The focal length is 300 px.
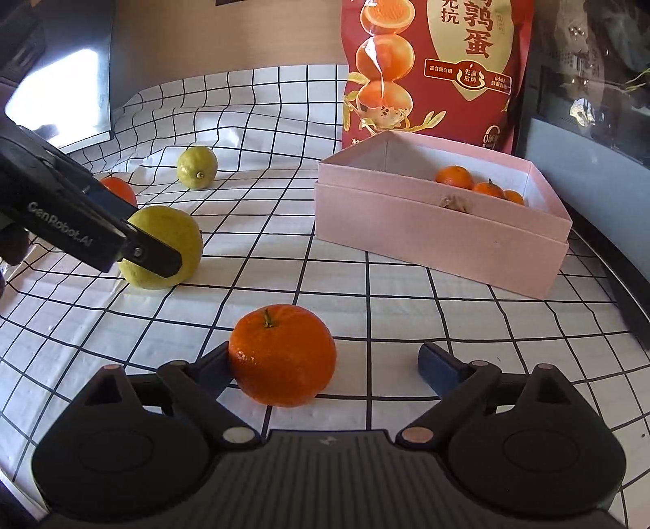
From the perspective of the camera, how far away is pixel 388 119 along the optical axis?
35.7 cm

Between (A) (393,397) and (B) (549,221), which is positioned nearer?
(A) (393,397)

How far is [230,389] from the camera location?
0.460 ft

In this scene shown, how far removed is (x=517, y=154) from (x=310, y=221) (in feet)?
1.117

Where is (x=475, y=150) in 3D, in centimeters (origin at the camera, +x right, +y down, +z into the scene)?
(17.9, -15.1, 31.7)

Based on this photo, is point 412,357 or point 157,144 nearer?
point 412,357

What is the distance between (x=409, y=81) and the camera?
31.9 centimetres

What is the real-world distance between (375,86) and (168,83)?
15.06 inches

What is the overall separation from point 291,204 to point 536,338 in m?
0.265

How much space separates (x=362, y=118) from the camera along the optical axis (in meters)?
0.385

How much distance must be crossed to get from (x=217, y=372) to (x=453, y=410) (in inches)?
3.28

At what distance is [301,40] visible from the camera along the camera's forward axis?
0.383 m

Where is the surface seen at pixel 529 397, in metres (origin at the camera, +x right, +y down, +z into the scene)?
(0.053, 0.032, 0.062)

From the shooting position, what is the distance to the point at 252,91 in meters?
0.437

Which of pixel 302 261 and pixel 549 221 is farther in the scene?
pixel 302 261

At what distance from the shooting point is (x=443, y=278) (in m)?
0.213

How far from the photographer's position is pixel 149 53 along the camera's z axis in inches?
15.12

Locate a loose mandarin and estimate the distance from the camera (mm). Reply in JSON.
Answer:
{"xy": [282, 354], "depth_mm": 111}
